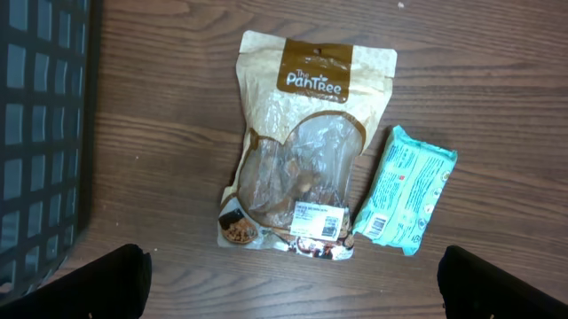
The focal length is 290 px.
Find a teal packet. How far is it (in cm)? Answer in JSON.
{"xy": [417, 164], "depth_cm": 29.2}
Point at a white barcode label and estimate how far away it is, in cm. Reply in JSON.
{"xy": [318, 218], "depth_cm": 28.9}
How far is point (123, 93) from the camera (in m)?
0.302
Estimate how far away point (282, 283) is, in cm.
33.6
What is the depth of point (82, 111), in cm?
26.1
